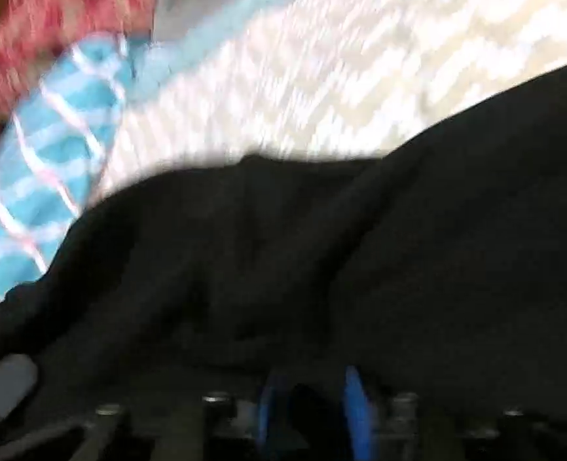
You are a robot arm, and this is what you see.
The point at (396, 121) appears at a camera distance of 19 cm.
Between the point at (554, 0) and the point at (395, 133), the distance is 9 cm.
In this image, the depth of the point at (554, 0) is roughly 16 cm.
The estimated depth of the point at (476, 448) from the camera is 8 cm.
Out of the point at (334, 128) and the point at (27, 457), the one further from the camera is the point at (334, 128).
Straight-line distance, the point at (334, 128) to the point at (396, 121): 4 cm.
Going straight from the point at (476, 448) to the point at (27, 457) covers 8 cm.
